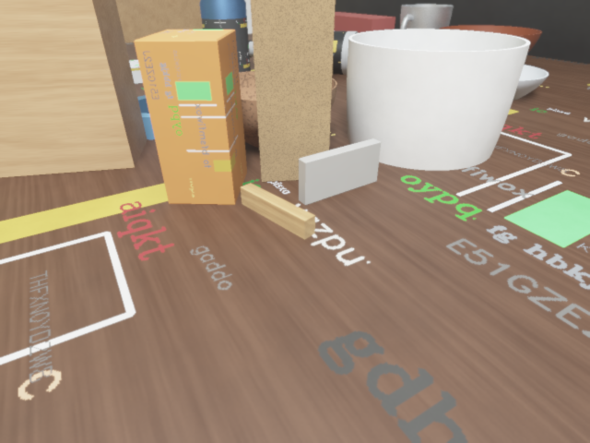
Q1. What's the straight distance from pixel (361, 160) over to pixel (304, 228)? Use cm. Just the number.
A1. 8.7

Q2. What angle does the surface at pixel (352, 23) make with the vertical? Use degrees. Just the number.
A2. 0

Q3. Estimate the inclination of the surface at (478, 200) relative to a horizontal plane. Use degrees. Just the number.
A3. 0

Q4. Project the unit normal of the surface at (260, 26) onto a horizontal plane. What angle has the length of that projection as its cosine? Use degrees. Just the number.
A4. 0

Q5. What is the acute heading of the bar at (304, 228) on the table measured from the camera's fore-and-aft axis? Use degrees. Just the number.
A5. 44

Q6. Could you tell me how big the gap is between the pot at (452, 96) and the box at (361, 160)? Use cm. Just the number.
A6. 3.1

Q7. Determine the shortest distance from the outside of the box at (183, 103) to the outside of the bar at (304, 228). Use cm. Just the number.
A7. 0.5

